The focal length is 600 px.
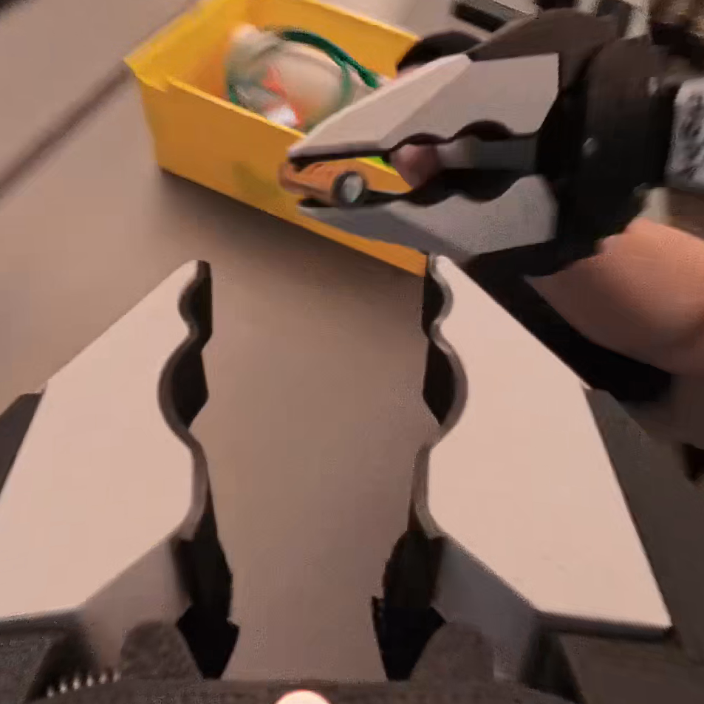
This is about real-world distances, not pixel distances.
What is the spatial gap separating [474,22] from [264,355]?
73.1 cm

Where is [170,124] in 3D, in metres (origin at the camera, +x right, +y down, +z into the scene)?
(-0.156, -0.194, 0.479)

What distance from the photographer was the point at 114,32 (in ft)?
2.12

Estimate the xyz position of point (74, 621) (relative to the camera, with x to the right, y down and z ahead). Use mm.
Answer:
(-30, 28, 63)

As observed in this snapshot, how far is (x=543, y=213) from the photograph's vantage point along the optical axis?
219 millimetres

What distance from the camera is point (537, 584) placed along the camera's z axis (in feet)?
0.22

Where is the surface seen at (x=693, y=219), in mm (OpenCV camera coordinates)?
(1046, -427, 1891)

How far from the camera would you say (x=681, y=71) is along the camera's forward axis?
7.330ft

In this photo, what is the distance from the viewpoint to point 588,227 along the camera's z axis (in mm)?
230

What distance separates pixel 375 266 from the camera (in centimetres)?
52.1

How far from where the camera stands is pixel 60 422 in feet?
0.28

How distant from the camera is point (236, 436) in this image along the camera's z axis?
0.40m

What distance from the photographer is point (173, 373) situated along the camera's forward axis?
96mm

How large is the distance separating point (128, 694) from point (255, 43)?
1.945ft
